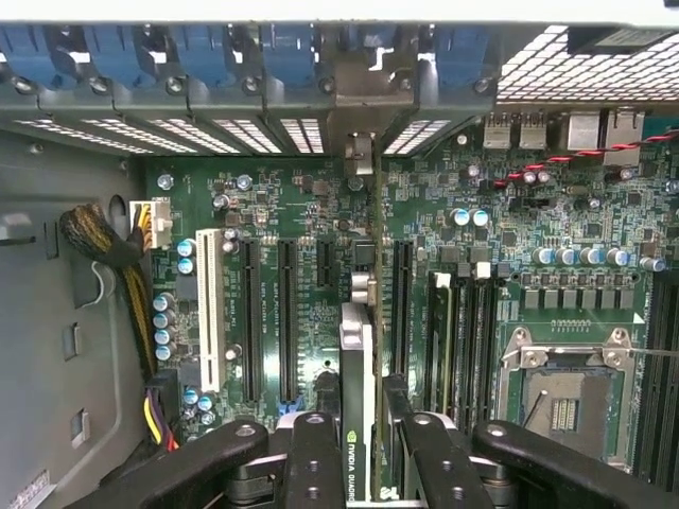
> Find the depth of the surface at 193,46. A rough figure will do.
9cm
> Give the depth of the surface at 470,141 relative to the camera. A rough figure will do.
22cm
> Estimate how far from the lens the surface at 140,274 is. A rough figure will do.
21cm
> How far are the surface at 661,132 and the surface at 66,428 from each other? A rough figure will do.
31cm
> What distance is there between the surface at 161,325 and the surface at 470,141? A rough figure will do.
19cm
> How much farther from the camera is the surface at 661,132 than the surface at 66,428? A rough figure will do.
4cm
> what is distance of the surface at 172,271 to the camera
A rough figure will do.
23cm
